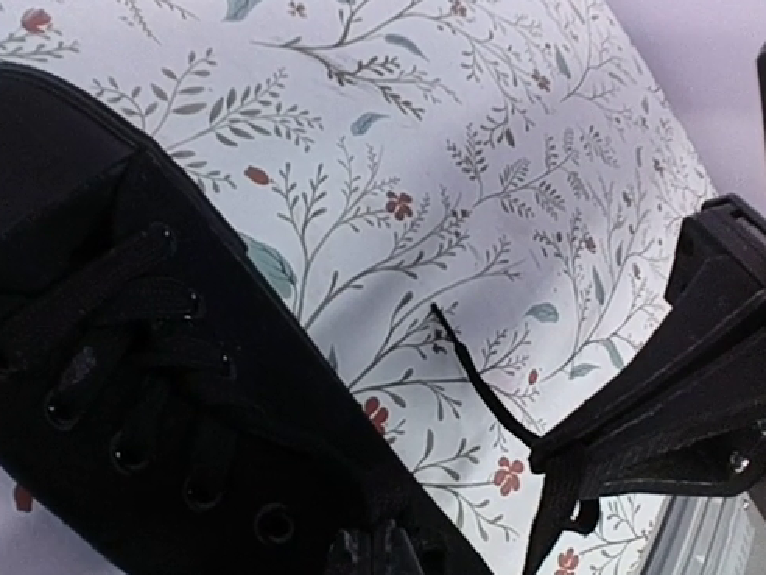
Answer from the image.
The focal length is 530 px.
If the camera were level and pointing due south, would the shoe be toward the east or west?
east
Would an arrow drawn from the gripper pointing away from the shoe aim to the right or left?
right
